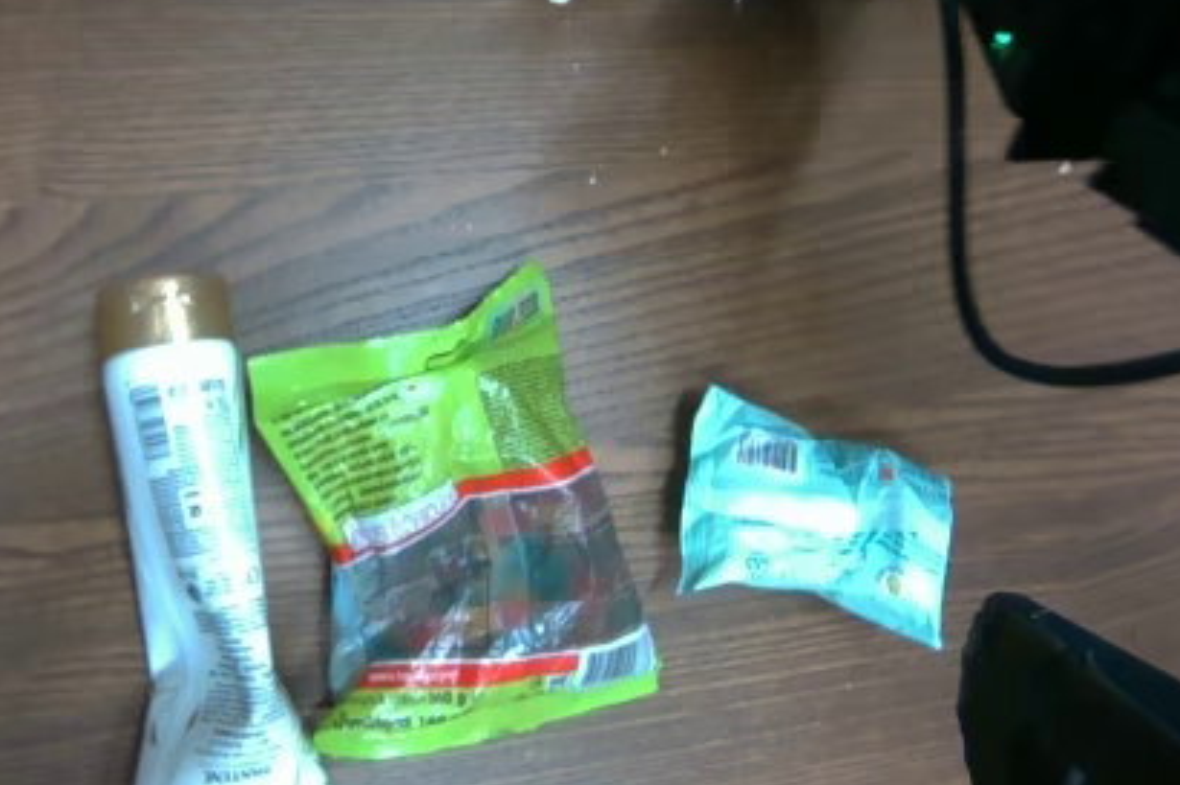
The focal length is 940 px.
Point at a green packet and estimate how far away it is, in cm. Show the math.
Location: (493, 642)
Endpoints: (382, 341), (497, 736)
Apparent span = sqrt((497 - 382)**2 + (736 - 341)**2) = 411 px
True span ~ 15.3 cm
Distance from the camera = focal length * true span / apparent span = 940 * 15.3 / 411 = 35.0 cm
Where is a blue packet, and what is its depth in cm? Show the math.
Location: (813, 513)
Endpoints: (686, 487), (947, 544)
Apparent span = sqrt((947 - 686)**2 + (544 - 487)**2) = 267 px
True span ~ 10.5 cm
Distance from the camera = focal length * true span / apparent span = 940 * 10.5 / 267 = 37.0 cm
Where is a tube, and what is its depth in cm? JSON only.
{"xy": [231, 774], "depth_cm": 30.4}
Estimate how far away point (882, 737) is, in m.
0.40
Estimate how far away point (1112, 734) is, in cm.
7.0
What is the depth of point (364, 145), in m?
0.40
